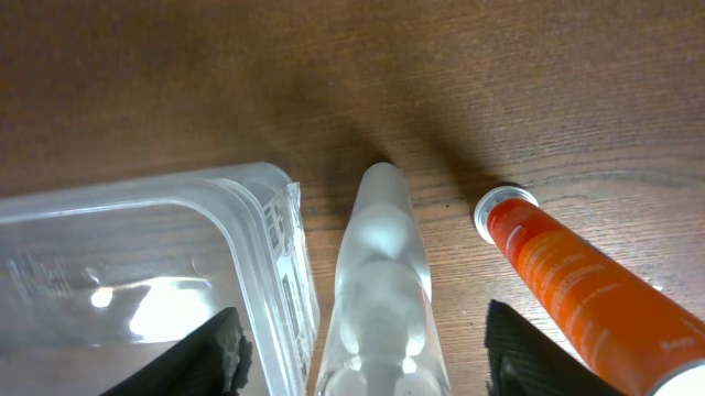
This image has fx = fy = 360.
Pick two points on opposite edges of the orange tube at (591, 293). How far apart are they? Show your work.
Real size ≈ 2.7 cm
Edges: (563, 331), (615, 262)
Size in the image = sqrt((615 - 563)^2 + (331 - 262)^2) = 86 px
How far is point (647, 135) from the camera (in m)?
0.184
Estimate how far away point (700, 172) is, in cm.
18.6
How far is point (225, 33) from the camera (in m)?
0.191
